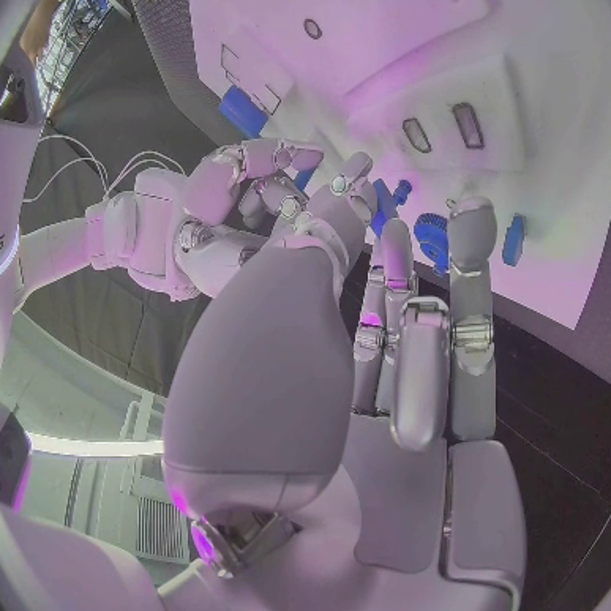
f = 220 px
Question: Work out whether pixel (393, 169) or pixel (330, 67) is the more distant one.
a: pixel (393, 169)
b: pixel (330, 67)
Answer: a

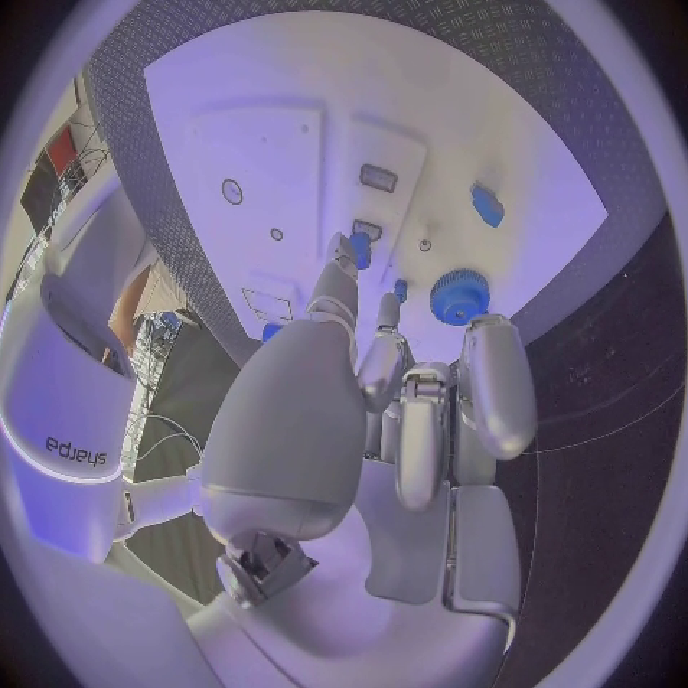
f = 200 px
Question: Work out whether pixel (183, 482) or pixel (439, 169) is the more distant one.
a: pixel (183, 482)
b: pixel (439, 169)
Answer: a

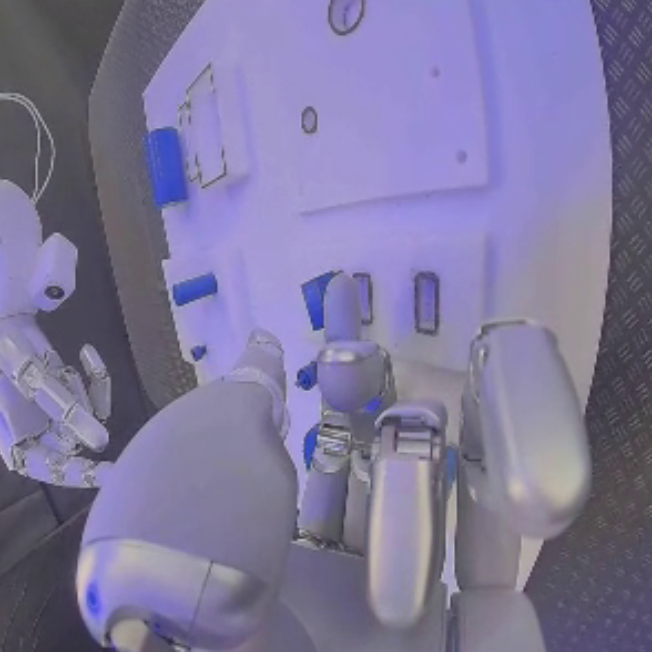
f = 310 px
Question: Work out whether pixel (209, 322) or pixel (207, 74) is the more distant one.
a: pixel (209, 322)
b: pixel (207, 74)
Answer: a

